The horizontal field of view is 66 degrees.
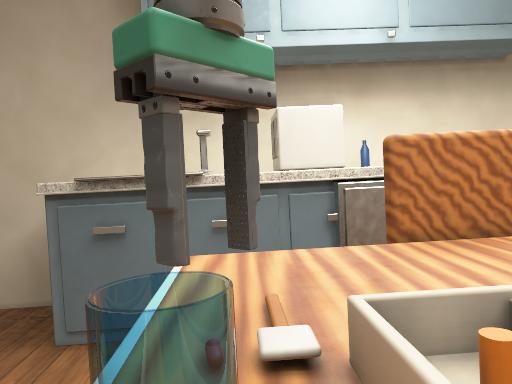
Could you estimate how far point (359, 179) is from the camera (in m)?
2.26

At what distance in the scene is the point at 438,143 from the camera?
0.75m

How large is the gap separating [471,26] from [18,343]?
3446 millimetres

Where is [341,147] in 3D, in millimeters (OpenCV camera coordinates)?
(484, -252, 2246)

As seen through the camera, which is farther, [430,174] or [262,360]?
[430,174]

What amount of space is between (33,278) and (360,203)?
96.28 inches

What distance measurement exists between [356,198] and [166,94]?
6.487 ft

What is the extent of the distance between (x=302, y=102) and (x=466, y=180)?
7.767 ft

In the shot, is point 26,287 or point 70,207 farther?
point 26,287

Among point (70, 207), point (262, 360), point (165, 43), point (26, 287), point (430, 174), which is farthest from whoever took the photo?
point (26, 287)

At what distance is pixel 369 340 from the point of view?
22.5 centimetres

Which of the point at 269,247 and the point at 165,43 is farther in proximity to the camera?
the point at 269,247

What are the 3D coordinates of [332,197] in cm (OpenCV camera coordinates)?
(43.0, 3.1, 223.3)

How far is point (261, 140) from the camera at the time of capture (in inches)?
118.91

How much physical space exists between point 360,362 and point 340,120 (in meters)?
2.10

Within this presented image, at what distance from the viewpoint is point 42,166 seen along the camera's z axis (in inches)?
115.84

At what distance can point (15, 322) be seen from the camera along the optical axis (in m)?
2.64

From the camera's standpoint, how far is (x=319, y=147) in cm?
224.0

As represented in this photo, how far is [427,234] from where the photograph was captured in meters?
0.75

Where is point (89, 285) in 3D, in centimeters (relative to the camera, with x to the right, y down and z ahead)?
(-91.4, 51.3, 217.9)

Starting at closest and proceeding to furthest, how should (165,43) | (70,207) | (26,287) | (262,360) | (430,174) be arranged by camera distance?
(165,43) < (262,360) < (430,174) < (70,207) < (26,287)

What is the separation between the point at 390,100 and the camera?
10.045 ft

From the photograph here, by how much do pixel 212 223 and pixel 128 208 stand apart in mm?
470
